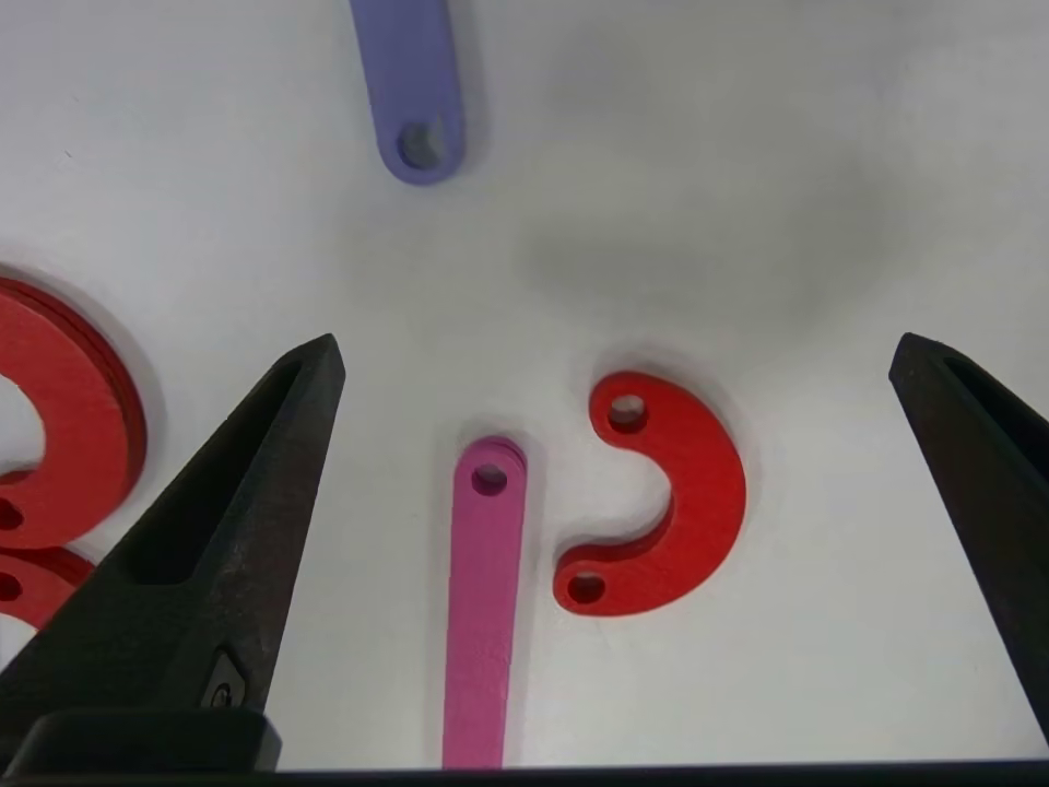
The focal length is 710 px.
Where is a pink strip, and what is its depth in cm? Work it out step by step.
Pixel: (492, 473)
Edges: (449, 601), (514, 604)
Size in pixels = √((514 − 449)² + (604 − 601)²) = 65 px
Real size ≈ 1.8 cm
Distance from the camera = focal length × real size / size in pixels = 710 × 1.8 / 65 = 19.7 cm
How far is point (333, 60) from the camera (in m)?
0.147
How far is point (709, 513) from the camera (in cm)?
18.0
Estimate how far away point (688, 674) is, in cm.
20.6
